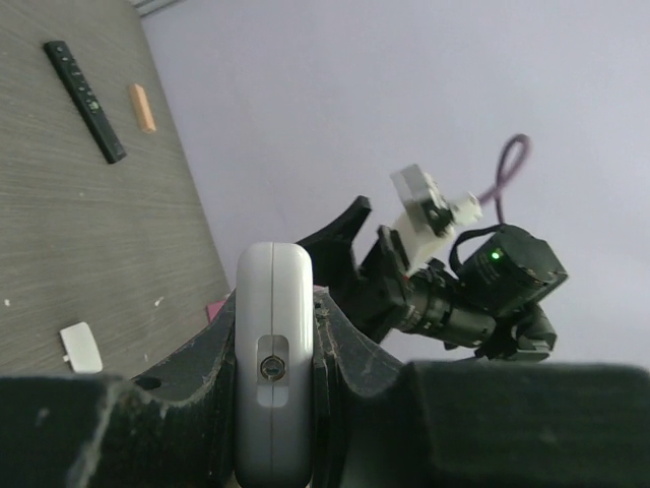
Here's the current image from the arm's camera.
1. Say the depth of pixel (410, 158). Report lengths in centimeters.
about 83.6 cm
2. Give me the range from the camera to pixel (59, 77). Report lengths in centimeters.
about 48.8 cm
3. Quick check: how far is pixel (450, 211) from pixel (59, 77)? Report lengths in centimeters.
about 46.7 cm
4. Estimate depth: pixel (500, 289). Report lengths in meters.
about 0.355 m
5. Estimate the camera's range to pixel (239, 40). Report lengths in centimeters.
about 85.2 cm
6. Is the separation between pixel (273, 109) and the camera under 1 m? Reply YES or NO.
YES
